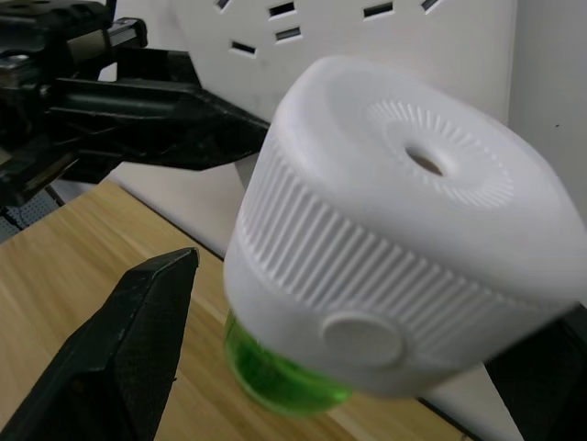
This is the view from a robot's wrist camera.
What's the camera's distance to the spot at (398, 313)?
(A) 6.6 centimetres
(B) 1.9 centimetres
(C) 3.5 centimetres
(A) 6.6 centimetres
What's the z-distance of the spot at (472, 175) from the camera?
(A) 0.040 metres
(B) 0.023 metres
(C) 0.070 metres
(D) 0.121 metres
(C) 0.070 metres
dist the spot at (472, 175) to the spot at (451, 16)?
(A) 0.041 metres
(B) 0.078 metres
(A) 0.041 metres
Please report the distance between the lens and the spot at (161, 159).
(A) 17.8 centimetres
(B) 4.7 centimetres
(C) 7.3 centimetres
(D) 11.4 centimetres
(D) 11.4 centimetres
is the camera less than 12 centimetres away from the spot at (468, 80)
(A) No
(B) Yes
(B) Yes
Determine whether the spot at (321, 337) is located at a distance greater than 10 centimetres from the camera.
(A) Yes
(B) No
(B) No
